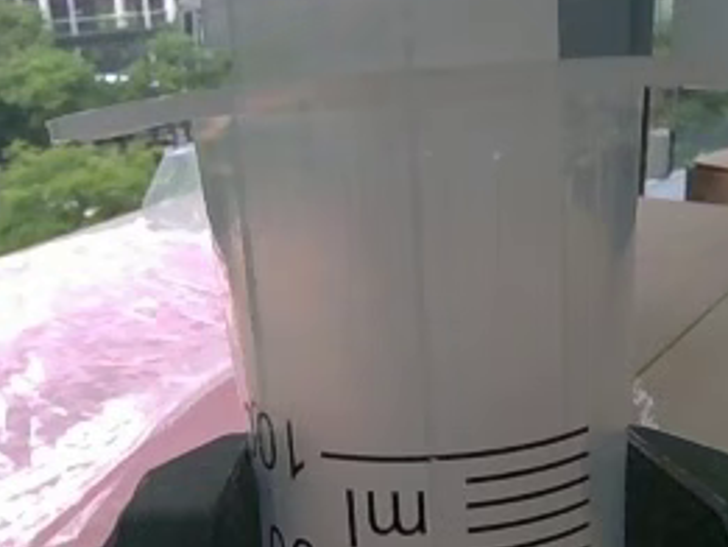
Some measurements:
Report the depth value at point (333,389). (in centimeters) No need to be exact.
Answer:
9
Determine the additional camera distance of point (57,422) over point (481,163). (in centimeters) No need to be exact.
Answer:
26
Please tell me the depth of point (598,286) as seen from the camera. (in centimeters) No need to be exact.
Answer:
9
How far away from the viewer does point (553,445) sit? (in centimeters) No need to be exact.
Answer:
9
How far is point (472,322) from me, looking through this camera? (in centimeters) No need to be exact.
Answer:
8
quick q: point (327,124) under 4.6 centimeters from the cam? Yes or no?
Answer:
no
